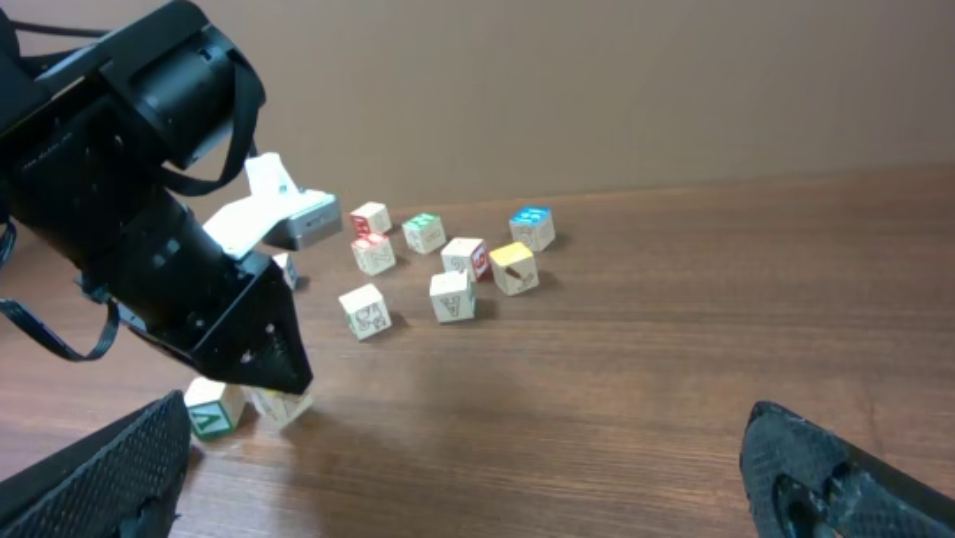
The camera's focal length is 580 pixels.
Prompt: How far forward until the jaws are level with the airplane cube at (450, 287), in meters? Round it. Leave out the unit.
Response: 0.32

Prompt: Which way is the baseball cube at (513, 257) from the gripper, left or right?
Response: right

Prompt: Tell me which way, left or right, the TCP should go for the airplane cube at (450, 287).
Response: left

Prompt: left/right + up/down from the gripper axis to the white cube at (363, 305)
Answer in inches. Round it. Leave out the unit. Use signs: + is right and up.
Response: [-3, -7]

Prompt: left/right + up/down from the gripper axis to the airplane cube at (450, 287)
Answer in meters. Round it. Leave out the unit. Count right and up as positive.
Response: [-0.02, -0.17]

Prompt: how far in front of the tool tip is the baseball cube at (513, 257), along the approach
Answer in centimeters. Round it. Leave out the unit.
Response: 35

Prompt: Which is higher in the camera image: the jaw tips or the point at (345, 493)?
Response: the jaw tips

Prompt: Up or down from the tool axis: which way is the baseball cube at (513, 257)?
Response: down

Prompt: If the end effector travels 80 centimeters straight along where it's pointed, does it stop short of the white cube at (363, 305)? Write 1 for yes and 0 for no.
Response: 0

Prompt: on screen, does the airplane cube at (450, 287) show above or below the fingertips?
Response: above

